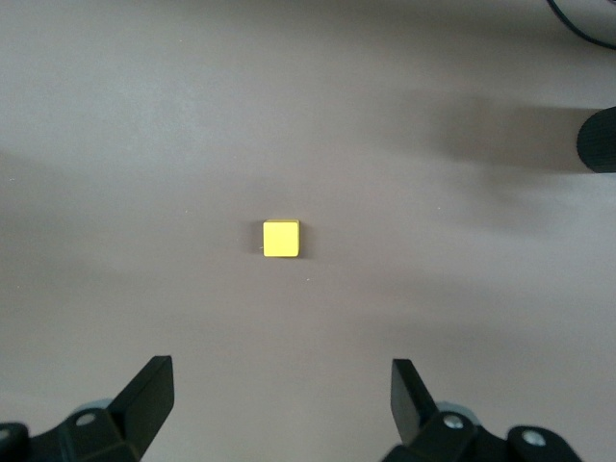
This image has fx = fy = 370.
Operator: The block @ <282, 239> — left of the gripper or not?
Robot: Yes.
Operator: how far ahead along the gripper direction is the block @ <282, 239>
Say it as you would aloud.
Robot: Three hundred seventy-five millimetres.
